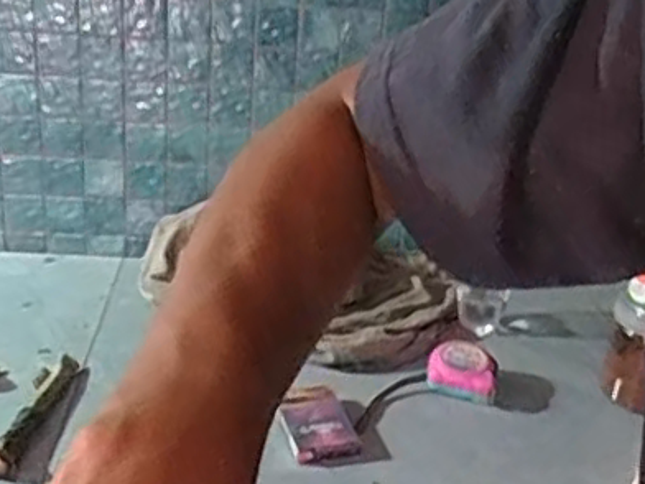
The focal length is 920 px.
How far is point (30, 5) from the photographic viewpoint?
109.2 cm

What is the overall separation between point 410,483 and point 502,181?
505 millimetres

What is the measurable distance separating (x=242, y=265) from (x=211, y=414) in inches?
2.85

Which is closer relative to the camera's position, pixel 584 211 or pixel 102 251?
pixel 584 211

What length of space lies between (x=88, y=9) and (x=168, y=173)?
21.9cm

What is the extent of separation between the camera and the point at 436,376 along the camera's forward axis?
3.093ft

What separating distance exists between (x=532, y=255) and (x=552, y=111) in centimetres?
7.2

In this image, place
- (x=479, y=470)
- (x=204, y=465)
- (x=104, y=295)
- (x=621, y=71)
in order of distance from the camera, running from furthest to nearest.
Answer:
1. (x=104, y=295)
2. (x=479, y=470)
3. (x=621, y=71)
4. (x=204, y=465)

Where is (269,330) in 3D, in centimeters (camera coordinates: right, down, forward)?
(-1.9, 3.2, 33.4)

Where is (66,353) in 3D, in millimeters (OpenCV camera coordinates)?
(-263, 114, 953)

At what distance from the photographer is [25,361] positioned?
93.7cm

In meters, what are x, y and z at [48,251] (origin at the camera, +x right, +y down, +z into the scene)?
(-0.351, 0.012, 1.185)

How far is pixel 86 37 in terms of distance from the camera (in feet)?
3.613

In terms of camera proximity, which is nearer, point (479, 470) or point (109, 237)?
point (479, 470)

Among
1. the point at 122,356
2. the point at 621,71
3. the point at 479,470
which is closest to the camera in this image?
the point at 621,71

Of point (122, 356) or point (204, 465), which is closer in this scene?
point (204, 465)

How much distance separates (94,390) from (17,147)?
390 millimetres

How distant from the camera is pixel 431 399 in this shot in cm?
93.1

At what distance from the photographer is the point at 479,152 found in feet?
1.181

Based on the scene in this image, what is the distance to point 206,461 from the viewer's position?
266mm

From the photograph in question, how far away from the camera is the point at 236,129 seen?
3.752 feet

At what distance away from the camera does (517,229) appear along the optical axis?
393mm

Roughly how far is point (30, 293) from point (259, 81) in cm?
37.3
